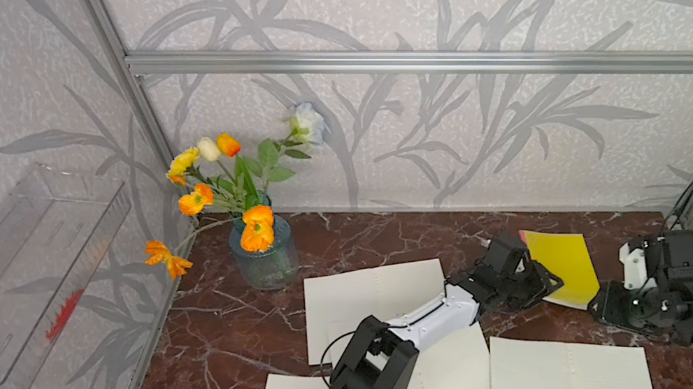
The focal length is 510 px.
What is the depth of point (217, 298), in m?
1.082
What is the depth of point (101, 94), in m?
0.930
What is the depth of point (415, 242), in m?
1.178
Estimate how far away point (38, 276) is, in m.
0.777
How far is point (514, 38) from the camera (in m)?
0.955
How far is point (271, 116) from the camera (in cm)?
107.4
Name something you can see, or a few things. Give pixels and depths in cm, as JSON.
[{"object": "glass vase with flowers", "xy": [223, 180], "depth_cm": 95.9}]
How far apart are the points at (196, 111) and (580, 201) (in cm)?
89.9
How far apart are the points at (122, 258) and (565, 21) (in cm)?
94.3
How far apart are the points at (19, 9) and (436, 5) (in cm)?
63.5
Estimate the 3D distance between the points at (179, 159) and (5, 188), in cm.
26.2
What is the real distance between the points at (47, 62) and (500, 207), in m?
0.929
